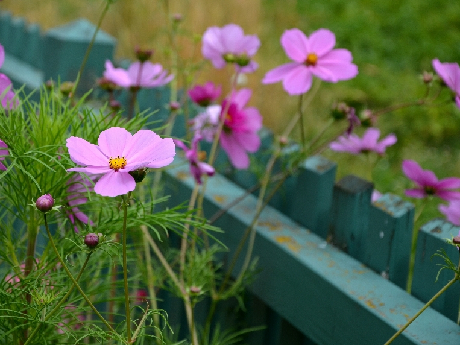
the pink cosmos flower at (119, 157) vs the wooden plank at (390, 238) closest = pink cosmos flower
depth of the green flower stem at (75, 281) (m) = 0.56
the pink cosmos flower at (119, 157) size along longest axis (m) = 0.08
